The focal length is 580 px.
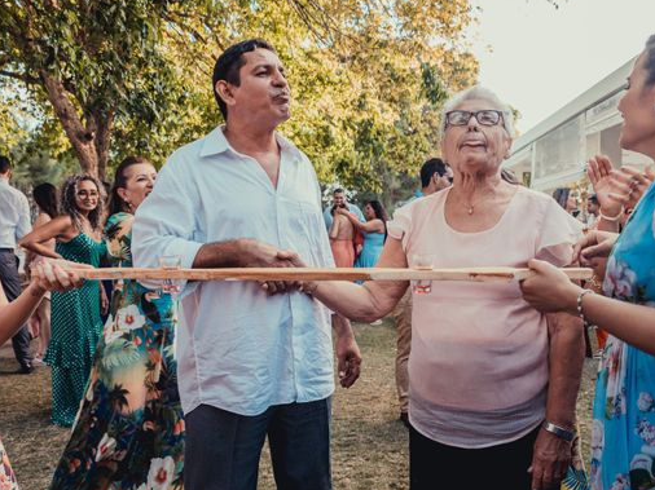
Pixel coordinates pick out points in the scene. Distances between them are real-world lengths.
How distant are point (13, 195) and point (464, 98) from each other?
797 cm

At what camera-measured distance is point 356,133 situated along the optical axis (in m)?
15.1

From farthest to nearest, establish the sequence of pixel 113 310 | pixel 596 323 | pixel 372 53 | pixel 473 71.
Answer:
pixel 473 71
pixel 372 53
pixel 113 310
pixel 596 323

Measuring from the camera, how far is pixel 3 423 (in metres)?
5.73

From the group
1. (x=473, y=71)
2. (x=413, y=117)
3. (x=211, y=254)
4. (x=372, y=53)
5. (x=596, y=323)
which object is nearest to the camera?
(x=596, y=323)

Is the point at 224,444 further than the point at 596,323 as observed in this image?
Yes

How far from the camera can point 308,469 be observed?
91.7 inches

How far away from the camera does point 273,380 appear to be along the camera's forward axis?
2.23 m

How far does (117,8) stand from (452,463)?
234 inches

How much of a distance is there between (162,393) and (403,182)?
4761 cm

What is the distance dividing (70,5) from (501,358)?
261 inches

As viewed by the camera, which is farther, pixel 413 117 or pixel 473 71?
pixel 413 117

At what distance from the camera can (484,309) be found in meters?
2.19

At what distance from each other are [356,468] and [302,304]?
2750 millimetres

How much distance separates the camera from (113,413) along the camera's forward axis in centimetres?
388

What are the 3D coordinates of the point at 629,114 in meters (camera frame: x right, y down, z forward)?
(0.93, -0.40, 1.78)

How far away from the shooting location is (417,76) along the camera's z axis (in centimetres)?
1155

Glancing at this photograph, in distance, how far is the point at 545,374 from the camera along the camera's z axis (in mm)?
2207

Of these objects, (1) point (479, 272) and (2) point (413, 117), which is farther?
(2) point (413, 117)

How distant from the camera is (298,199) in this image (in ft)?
7.98

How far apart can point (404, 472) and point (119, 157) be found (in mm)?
11207

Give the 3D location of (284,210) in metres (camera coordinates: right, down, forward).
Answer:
(-0.18, -0.14, 2.36)

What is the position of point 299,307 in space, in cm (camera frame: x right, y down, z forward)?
(-11, 25, 232)
